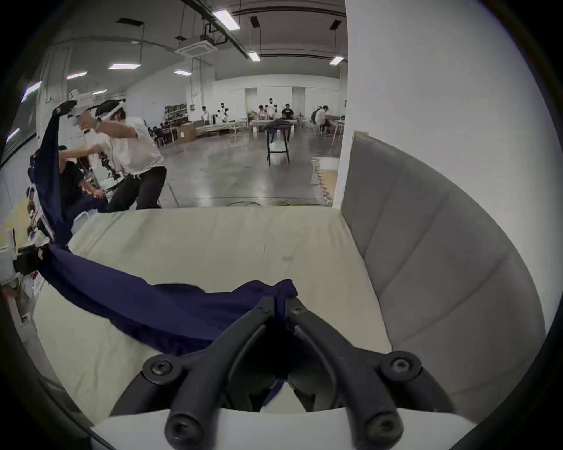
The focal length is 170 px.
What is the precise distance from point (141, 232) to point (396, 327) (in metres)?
1.08

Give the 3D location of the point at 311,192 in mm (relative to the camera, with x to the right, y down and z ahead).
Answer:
(375, -419, 2041)

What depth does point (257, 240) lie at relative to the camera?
2.055ft

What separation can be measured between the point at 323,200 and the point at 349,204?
1178 millimetres

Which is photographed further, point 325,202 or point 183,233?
point 325,202

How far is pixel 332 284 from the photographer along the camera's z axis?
0.47 metres

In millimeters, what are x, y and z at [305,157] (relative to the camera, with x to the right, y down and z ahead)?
(485, -1405, 3242)

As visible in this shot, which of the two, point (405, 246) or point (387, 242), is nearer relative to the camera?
point (405, 246)

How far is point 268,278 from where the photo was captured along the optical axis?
1.625 feet

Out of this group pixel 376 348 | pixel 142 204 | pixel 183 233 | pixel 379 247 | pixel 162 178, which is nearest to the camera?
pixel 376 348

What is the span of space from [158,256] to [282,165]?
2.64 m

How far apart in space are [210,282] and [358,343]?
1.516 feet

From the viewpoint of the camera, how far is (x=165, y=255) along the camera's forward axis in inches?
21.52

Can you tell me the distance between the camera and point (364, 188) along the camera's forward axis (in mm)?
515

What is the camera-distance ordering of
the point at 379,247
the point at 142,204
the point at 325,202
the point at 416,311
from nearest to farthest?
the point at 416,311 → the point at 379,247 → the point at 142,204 → the point at 325,202

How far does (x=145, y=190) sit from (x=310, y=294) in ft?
4.11

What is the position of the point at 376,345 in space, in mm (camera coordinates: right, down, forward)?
(246, 313, 315)

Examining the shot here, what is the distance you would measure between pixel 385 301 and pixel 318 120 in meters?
6.62

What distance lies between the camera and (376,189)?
1.440 ft

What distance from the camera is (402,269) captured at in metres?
0.31

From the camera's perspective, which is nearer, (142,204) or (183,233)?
(183,233)

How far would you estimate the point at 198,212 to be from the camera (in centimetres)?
77.7

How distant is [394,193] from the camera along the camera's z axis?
350 millimetres
